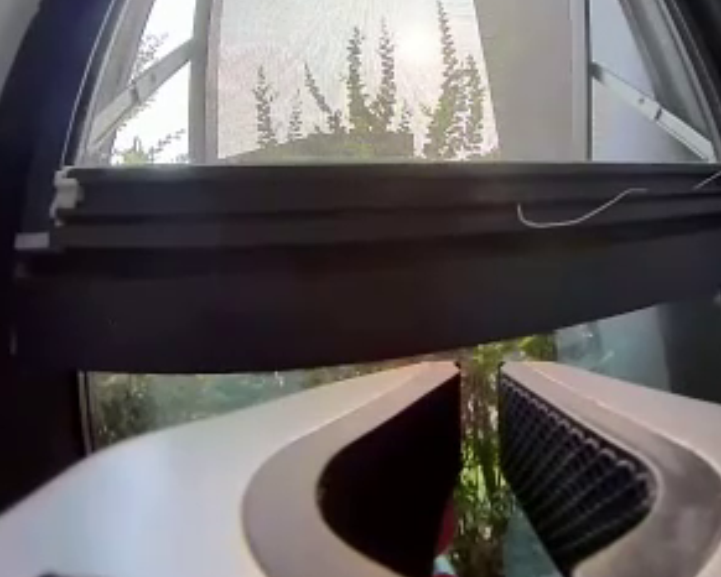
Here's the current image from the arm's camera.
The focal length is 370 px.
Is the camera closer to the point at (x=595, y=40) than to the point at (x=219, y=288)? Nope
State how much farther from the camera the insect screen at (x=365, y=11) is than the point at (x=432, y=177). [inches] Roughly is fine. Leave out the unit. 10
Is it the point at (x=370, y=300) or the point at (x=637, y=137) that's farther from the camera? point at (x=637, y=137)
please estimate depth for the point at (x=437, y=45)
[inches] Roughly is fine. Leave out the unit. 21
